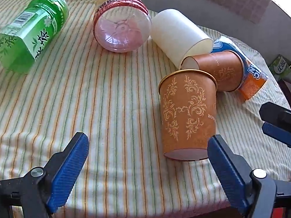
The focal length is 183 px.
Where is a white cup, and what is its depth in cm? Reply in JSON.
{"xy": [179, 37], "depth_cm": 26.0}
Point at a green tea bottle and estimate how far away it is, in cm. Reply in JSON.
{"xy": [32, 34], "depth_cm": 16.6}
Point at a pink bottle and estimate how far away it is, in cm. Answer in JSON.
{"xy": [120, 27], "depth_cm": 23.8}
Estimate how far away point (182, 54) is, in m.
0.258
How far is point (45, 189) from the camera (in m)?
0.062
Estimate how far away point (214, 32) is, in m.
0.463
